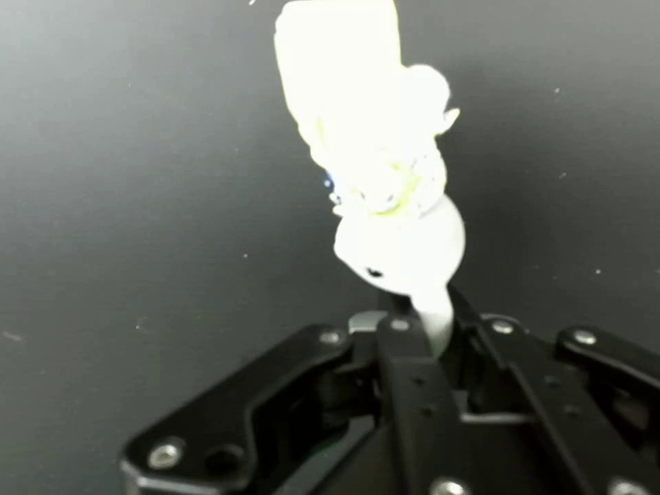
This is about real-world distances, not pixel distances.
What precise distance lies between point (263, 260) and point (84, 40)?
0.345 feet

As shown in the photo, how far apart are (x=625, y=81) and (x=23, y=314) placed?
263 mm

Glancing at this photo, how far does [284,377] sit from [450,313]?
0.185 feet

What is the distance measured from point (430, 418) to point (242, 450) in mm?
33

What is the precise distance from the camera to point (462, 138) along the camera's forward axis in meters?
0.180

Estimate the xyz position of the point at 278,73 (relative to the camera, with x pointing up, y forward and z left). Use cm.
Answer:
(6.2, 18.1, 1.8)

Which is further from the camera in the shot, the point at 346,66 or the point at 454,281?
the point at 454,281

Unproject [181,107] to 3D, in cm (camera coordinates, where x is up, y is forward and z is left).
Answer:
(5.3, 18.9, 5.6)

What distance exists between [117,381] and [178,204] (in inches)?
3.81

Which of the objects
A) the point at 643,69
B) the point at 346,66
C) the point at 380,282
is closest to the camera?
the point at 346,66

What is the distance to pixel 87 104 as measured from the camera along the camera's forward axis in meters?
0.194

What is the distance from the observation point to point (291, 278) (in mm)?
208

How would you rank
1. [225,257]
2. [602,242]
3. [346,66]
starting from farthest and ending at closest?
1. [225,257]
2. [602,242]
3. [346,66]

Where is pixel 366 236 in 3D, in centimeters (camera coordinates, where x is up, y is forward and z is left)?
(0.3, 13.3, -1.0)

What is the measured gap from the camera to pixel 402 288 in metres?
0.136

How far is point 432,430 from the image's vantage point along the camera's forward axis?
8.3 cm

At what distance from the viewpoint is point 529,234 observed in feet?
0.618

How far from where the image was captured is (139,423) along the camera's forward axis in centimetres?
24.5

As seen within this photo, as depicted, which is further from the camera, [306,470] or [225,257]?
[306,470]

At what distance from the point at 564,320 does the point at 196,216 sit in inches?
5.97

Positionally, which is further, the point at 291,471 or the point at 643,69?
the point at 643,69

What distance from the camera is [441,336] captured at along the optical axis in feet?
0.479

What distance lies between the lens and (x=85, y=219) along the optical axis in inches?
8.31
